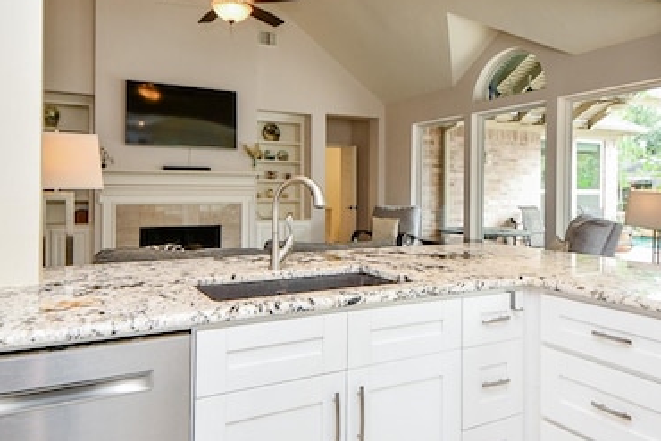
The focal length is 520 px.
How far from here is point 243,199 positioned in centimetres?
667

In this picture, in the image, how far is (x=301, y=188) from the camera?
763 centimetres

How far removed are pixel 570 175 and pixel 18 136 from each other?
4.88 metres

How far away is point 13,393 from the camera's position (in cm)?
119

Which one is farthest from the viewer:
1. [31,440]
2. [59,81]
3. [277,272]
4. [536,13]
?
[59,81]

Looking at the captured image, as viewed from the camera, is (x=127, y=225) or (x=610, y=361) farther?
(x=127, y=225)

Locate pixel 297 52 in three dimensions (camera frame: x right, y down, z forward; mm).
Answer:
(-458, -2379, 7205)

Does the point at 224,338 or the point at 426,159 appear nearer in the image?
the point at 224,338

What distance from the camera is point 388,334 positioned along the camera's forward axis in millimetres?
1647

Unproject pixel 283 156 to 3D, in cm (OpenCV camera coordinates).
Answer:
(-67, -94, 742)

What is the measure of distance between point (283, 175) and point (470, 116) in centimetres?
275

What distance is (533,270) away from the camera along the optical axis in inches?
81.1

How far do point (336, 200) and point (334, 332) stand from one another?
7.07m

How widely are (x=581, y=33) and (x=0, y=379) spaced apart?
4900 millimetres

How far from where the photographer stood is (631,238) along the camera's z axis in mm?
4916

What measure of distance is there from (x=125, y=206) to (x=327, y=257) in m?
4.35

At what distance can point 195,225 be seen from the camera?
643cm

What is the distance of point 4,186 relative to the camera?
63.9 inches

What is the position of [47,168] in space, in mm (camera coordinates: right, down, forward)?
(-1277, -241, 2370)

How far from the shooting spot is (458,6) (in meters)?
5.07

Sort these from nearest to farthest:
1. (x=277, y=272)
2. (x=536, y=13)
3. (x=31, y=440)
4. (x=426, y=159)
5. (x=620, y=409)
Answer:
(x=31, y=440)
(x=620, y=409)
(x=277, y=272)
(x=536, y=13)
(x=426, y=159)

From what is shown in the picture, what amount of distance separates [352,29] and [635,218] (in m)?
4.09
